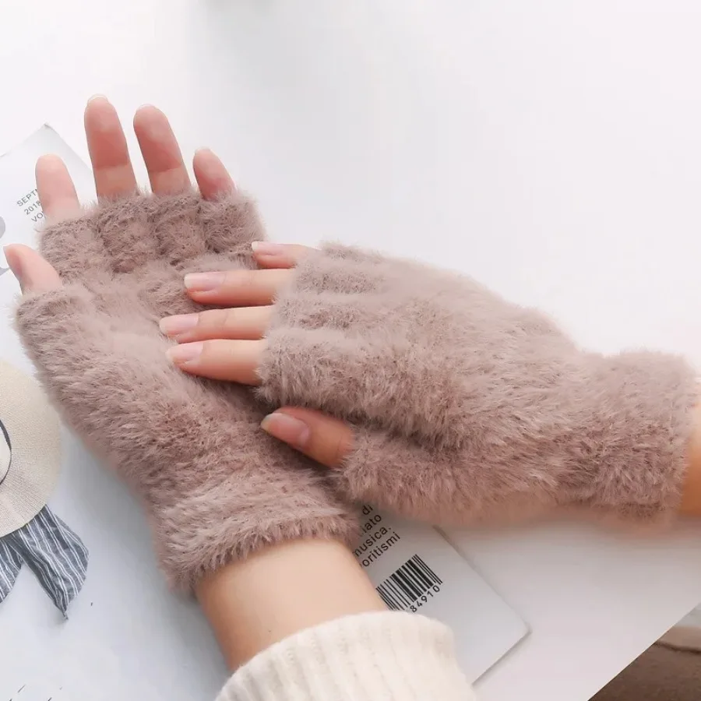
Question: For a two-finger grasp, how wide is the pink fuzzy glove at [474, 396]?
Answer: 9.2 centimeters

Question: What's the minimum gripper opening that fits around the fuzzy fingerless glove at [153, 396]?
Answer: 9.8 centimeters

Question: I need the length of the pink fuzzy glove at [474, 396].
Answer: 17.3 centimeters

